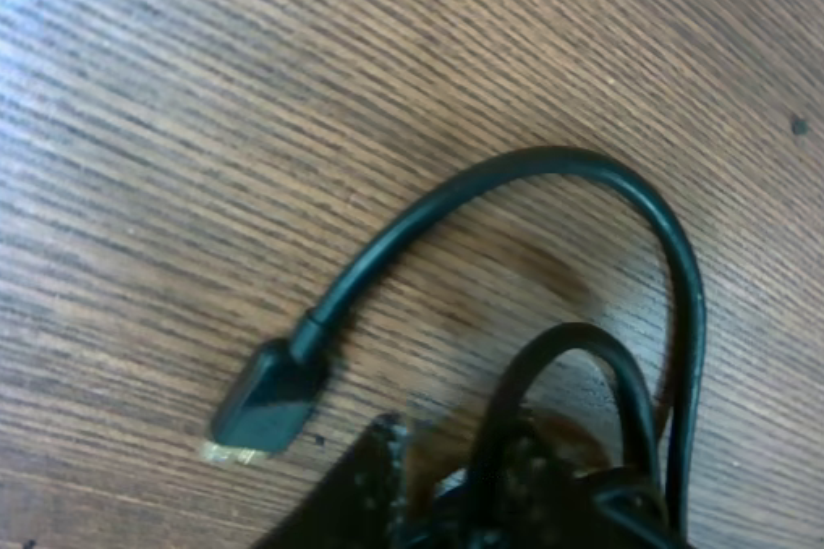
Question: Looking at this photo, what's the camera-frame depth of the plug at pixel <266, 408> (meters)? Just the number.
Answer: 0.101

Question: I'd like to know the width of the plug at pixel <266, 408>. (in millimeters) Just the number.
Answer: 16

